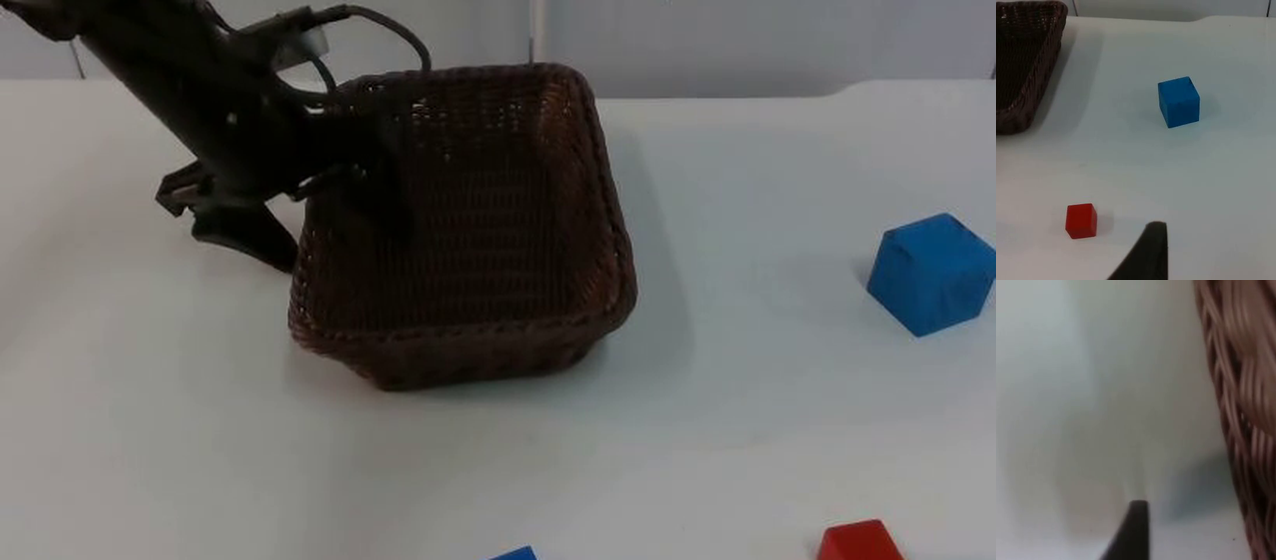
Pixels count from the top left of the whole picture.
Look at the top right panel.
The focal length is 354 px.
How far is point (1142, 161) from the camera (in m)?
0.491
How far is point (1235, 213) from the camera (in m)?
0.435
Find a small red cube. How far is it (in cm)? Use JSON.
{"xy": [1081, 220], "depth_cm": 40.0}
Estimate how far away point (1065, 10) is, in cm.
62.6
